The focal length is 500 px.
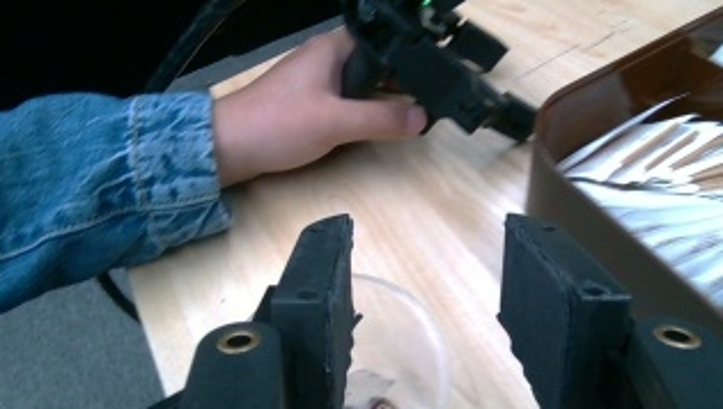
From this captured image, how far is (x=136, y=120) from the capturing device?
10.33 inches

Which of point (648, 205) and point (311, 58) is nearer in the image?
point (648, 205)

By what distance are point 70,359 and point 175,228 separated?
944 mm

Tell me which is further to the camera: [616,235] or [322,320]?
[616,235]

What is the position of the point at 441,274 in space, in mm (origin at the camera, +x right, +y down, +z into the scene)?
(43, 37, 264)

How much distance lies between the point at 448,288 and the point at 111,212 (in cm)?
17.7

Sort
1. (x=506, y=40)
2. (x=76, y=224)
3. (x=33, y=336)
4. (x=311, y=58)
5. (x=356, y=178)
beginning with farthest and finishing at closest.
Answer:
(x=33, y=336)
(x=506, y=40)
(x=356, y=178)
(x=311, y=58)
(x=76, y=224)

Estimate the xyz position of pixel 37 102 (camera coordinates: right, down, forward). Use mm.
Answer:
(-164, -52, 262)

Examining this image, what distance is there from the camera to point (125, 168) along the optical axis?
0.838 ft

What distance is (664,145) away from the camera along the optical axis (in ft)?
0.82

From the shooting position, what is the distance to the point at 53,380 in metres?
1.00

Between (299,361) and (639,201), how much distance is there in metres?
0.19

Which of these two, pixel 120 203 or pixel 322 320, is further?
pixel 120 203

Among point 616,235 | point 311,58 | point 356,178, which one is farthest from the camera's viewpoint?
point 356,178

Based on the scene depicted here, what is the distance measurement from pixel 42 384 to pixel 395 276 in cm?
102.4

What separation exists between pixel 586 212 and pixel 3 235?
0.890 ft

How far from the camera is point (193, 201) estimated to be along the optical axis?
268mm

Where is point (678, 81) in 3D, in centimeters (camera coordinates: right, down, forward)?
(18.3, -7.1, 27.9)

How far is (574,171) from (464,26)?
142mm

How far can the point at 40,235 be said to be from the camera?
9.82 inches

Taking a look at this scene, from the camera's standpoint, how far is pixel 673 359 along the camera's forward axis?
0.200ft

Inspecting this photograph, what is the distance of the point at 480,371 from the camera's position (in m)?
0.23

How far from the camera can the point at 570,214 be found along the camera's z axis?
0.719 ft
